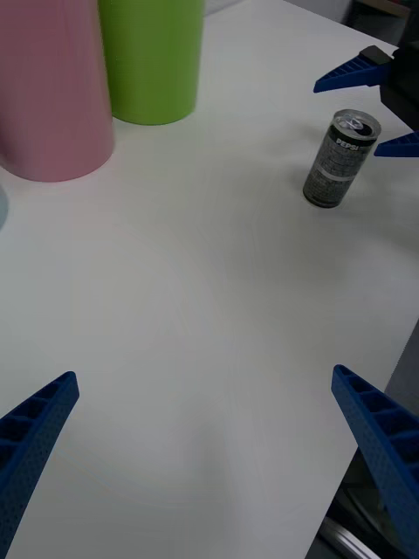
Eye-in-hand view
* **farther from camera (the point at 49,308 vs the point at 150,229):** The point at 150,229
* **the point at 211,321 camera range:** 324 mm
* **farther from lens, the point at 282,257 or the point at 236,9:** The point at 236,9
* **the point at 150,229 distance from the point at 282,257:** 147 mm
* **camera range to the point at 46,285:** 306 mm
